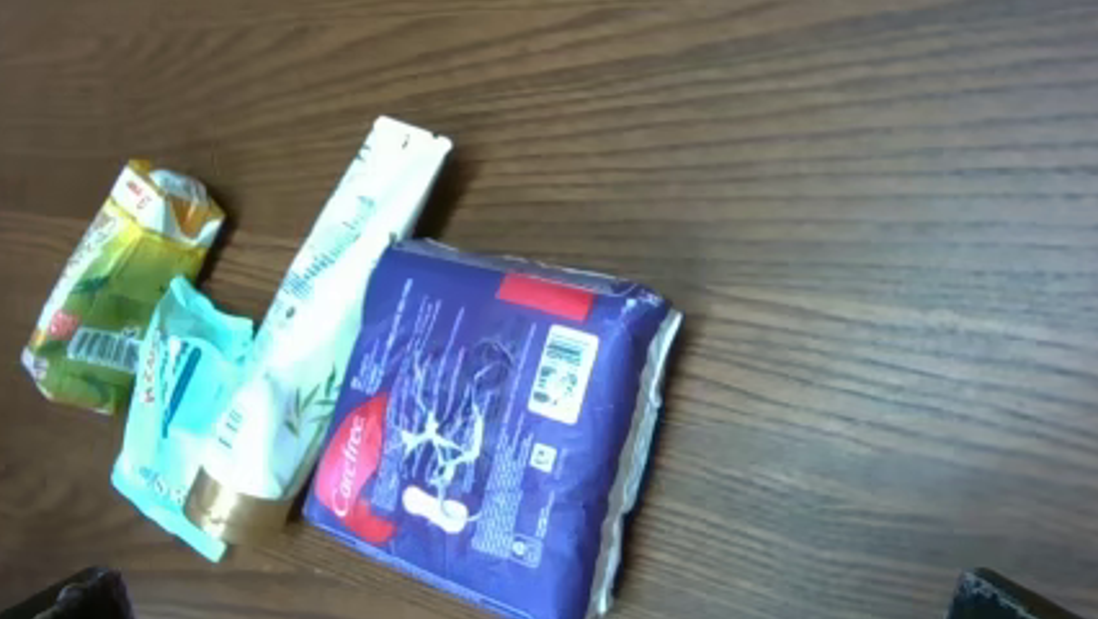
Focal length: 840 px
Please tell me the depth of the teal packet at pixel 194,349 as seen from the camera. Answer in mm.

427 mm.

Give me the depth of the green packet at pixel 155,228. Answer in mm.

430 mm.

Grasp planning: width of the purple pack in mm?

123 mm.

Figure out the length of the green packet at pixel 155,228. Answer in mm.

134 mm.

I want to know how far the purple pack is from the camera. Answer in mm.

307 mm.

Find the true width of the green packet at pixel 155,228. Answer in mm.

47 mm.

